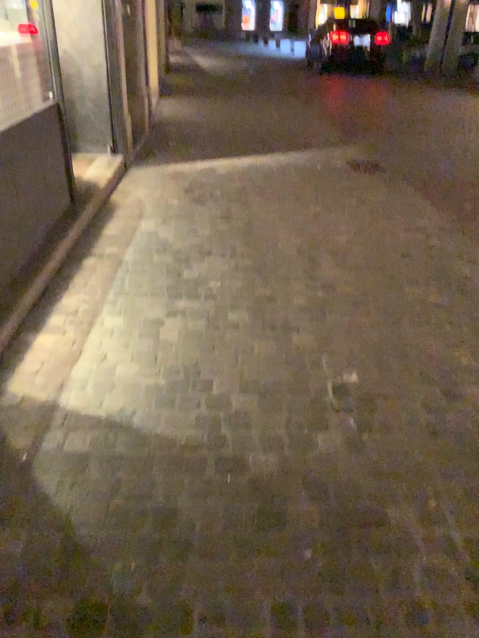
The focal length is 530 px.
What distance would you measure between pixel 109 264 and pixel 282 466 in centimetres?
182

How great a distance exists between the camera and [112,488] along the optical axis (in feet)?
5.42

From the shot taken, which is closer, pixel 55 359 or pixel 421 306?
pixel 55 359

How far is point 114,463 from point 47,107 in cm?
253

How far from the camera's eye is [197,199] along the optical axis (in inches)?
172

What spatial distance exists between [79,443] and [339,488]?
89 centimetres

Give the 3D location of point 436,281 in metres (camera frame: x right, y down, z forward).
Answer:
(1.20, -0.18, 3.21)

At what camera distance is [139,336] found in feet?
8.02

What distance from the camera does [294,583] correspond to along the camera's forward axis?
1.40 metres

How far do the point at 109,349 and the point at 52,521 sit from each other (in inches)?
36.1

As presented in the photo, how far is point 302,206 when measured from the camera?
14.3 ft

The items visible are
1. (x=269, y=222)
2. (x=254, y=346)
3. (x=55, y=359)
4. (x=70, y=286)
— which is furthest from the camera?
(x=269, y=222)

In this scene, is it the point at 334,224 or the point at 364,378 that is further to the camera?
the point at 334,224

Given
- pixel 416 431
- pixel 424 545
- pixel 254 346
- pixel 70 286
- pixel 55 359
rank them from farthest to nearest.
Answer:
pixel 70 286, pixel 254 346, pixel 55 359, pixel 416 431, pixel 424 545

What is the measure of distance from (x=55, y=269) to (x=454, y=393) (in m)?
2.18

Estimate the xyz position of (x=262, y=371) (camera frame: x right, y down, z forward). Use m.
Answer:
(0.10, 0.25, 2.26)

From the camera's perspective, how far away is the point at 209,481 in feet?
5.62

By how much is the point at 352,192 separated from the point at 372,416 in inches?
125

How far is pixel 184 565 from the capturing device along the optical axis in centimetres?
143

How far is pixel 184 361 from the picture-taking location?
229 cm

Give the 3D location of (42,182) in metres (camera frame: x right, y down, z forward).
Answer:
(-1.17, -0.78, 3.16)

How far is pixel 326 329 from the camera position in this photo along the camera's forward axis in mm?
2613

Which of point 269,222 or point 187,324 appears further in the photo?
point 269,222
